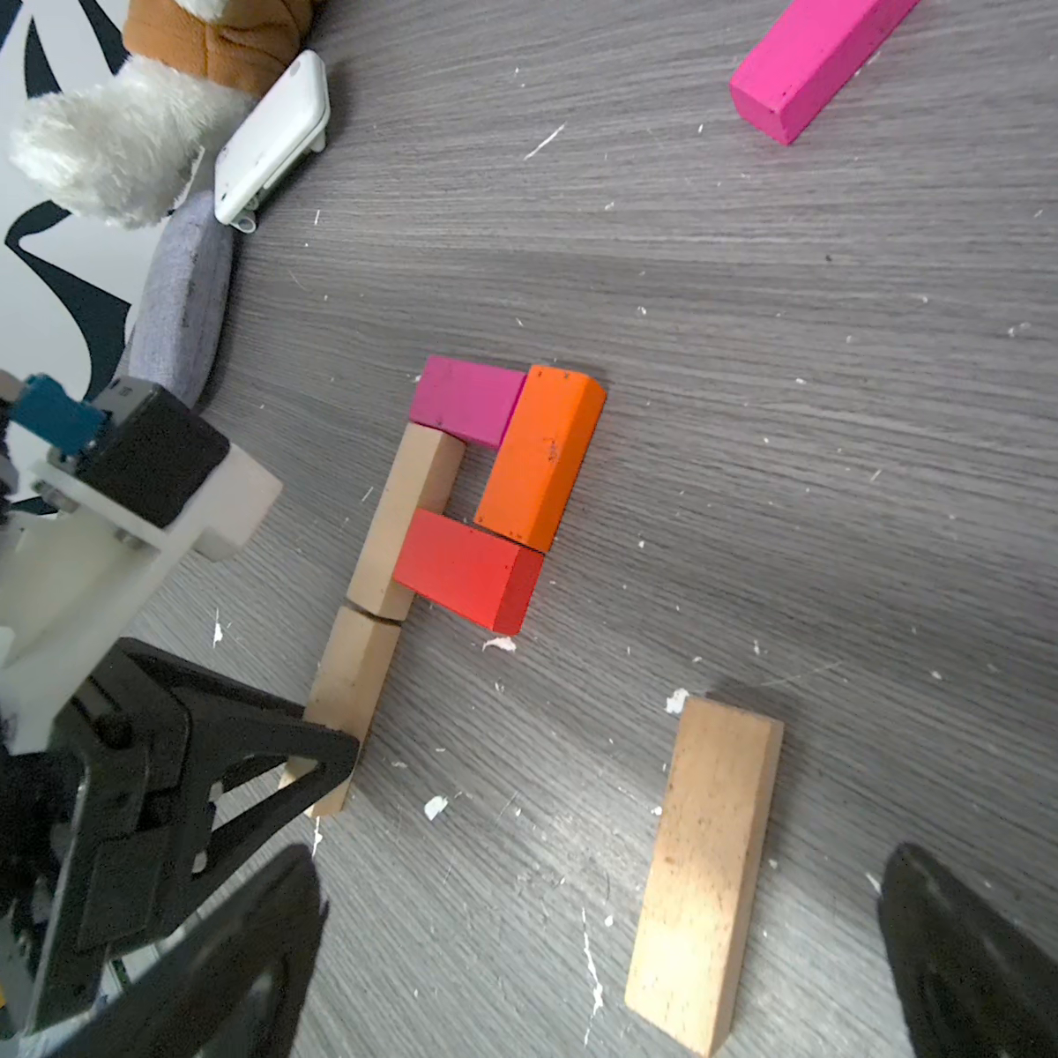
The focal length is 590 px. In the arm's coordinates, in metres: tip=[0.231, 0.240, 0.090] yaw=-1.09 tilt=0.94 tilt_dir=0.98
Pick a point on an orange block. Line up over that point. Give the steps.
Orange block: pixel (562, 398)
Going straight down, the gripper lands at: (753, 830)
Offset right in the image ≈ -0.059 m
Offset up in the image ≈ 0.128 m
Image right, in the arm's axes = (cos(yaw), sin(yaw)) = (cos(-1.09), sin(-1.09)) = (0.462, -0.887)
Image up, in the arm's axes = (-sin(yaw), cos(yaw)) = (0.887, 0.462)
Move = offset right * image right + offset up * image up = -0.059 * (0.462, -0.887) + 0.128 * (0.887, 0.462) = (0.086, 0.111) m
New position = tip + move = (0.231, 0.240) + (0.086, 0.111) = (0.317, 0.351) m
Length of the move = sqrt(0.086^2 + 0.111^2) = 0.140 m
Lined up before moving (within 0.02 m)? 0.140 >= 0.02, so no
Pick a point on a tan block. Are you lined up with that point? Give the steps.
Tan block: pixel (697, 901)
Going straight down, the gripper lands at: (753, 830)
Offset right in the image ≈ -0.015 m
Offset up in the image ≈ -0.016 m
Image right, in the arm's axes = (cos(yaw), sin(yaw)) = (cos(-1.09), sin(-1.09)) = (0.462, -0.887)
Image up, in the arm's axes = (-sin(yaw), cos(yaw)) = (0.887, 0.462)
Move = offset right * image right + offset up * image up = -0.015 * (0.462, -0.887) + (-0.016) * (0.887, 0.462) = (-0.021, 0.006) m
New position = tip + move = (0.231, 0.240) + (-0.021, 0.006) = (0.210, 0.246) m
Length of the move = sqrt((-0.021)^2 + 0.006^2) = 0.022 m
Lined up (within 0.02 m)? 0.022 >= 0.02, so no
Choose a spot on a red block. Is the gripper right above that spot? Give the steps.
Red block: pixel (462, 567)
Going straight down, the gripper lands at: (753, 830)
Offset right in the image ≈ -0.104 m
Offset up in the image ≈ 0.076 m
Image right, in the arm's axes = (cos(yaw), sin(yaw)) = (cos(-1.09), sin(-1.09)) = (0.462, -0.887)
Image up, in the arm's axes = (-sin(yaw), cos(yaw)) = (0.887, 0.462)
Move = offset right * image right + offset up * image up = -0.104 * (0.462, -0.887) + 0.076 * (0.887, 0.462) = (0.019, 0.127) m
New position = tip + move = (0.231, 0.240) + (0.019, 0.127) = (0.250, 0.367) m
Length of the move = sqrt(0.019^2 + 0.127^2) = 0.128 m
Lined up (within 0.02 m)? 0.128 >= 0.02, so no
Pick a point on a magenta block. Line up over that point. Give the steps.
Magenta block: pixel (468, 394)
Going straight down, the gripper lands at: (753, 830)
Offset right in the image ≈ -0.106 m
Offset up in the image ≈ 0.143 m
Image right, in the arm's axes = (cos(yaw), sin(yaw)) = (cos(-1.09), sin(-1.09)) = (0.462, -0.887)
Image up, in the arm's axes = (-sin(yaw), cos(yaw)) = (0.887, 0.462)
Move = offset right * image right + offset up * image up = -0.106 * (0.462, -0.887) + 0.143 * (0.887, 0.462) = (0.078, 0.160) m
New position = tip + move = (0.231, 0.240) + (0.078, 0.160) = (0.309, 0.400) m
Length of the move = sqrt(0.078^2 + 0.160^2) = 0.178 m
Lined up before moving (within 0.02 m)? 0.178 >= 0.02, so no
